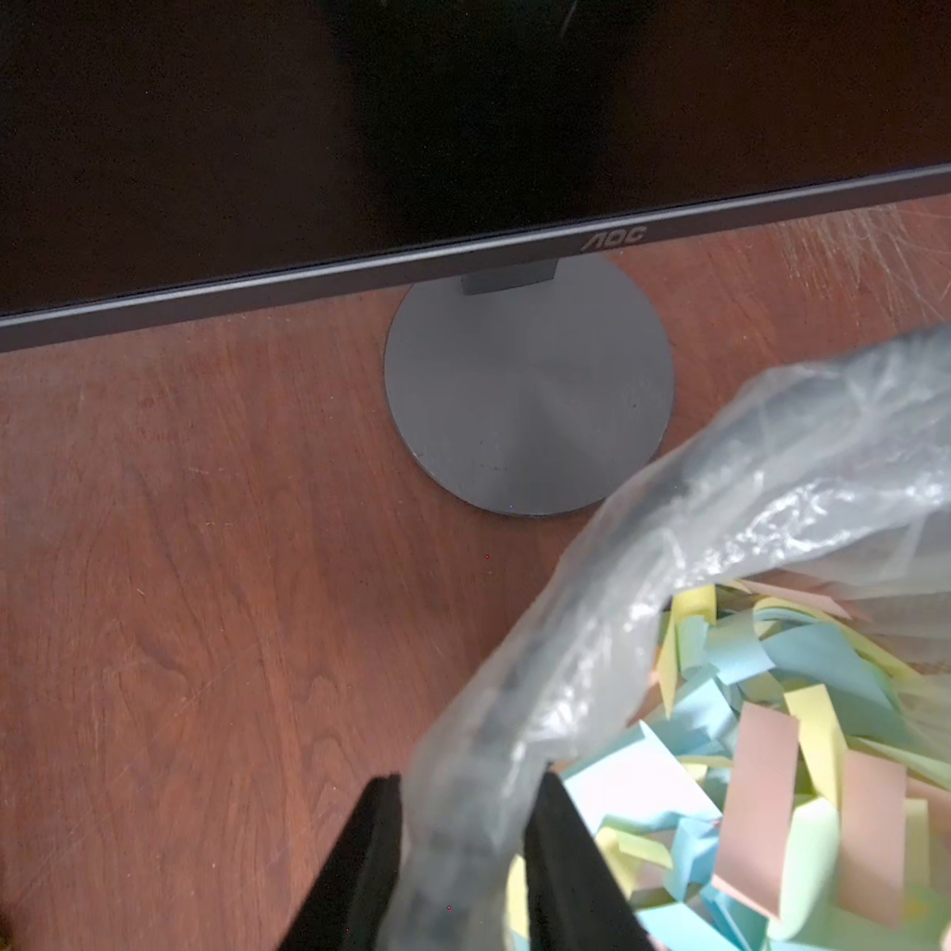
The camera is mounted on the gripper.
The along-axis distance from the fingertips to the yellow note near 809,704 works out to 8 cm.
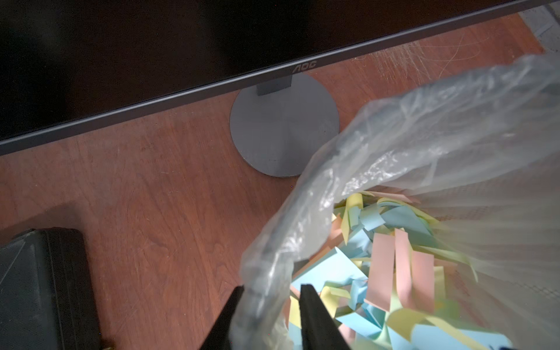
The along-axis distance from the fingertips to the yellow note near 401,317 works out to 4 cm.
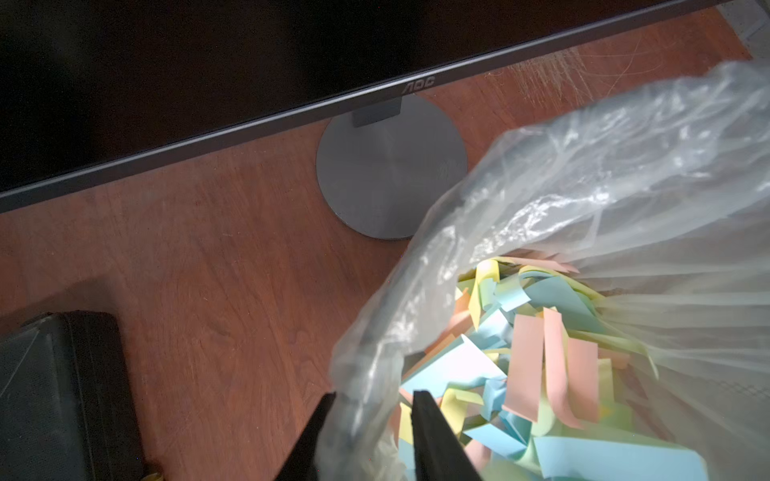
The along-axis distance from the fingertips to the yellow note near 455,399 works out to 6 cm.
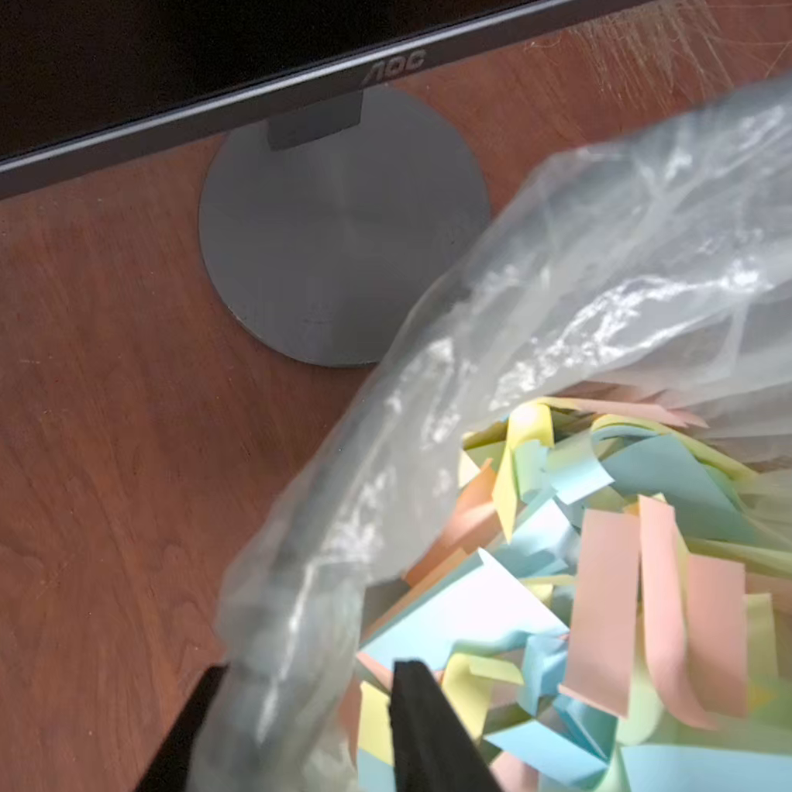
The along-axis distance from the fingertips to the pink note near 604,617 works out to 6 cm.
